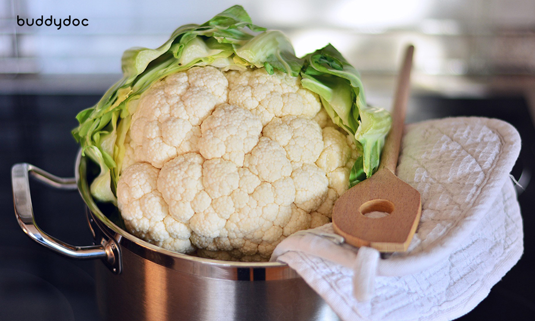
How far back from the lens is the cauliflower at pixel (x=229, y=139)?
around 47.8 centimetres
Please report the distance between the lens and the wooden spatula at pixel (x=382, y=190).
around 45.7 centimetres
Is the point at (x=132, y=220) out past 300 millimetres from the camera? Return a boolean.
true
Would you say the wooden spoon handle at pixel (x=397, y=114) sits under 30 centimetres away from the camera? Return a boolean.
false
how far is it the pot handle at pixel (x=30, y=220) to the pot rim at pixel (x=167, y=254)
around 10.3 centimetres
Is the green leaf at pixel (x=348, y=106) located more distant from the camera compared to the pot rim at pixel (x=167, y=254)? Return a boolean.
true
